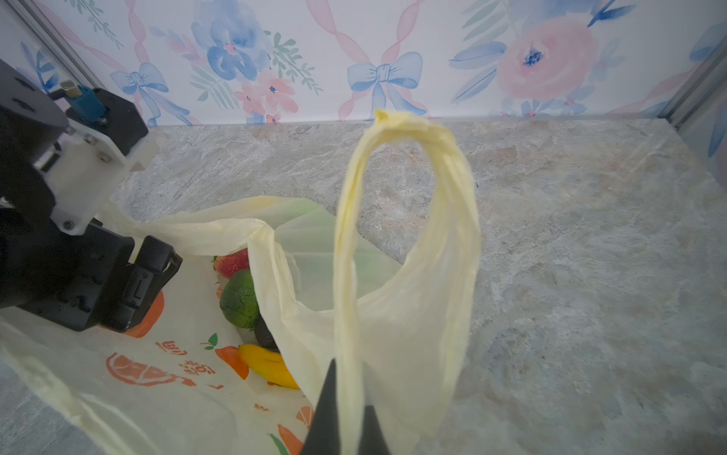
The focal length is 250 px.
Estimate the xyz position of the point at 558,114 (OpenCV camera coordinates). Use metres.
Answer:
(0.403, -0.202, 0.484)

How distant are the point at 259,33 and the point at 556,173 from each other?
56.6 centimetres

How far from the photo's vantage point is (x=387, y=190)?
438mm

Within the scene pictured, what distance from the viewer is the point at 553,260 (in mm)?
330

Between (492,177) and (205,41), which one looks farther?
(205,41)

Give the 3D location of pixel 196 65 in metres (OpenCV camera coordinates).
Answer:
(-0.322, -0.324, 0.542)

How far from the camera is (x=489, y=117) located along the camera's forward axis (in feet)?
1.671

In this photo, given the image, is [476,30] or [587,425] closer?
[587,425]

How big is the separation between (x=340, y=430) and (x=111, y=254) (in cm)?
20.1

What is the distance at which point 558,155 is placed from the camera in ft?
1.404

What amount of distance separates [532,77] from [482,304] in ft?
1.303

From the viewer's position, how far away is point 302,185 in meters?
0.472

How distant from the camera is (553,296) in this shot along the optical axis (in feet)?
0.999

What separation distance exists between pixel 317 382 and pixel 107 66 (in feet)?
2.658

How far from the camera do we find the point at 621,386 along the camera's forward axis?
25.0cm

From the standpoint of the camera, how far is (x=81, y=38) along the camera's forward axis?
0.543 m

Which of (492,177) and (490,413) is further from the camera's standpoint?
(492,177)

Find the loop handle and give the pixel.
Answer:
(343,243)
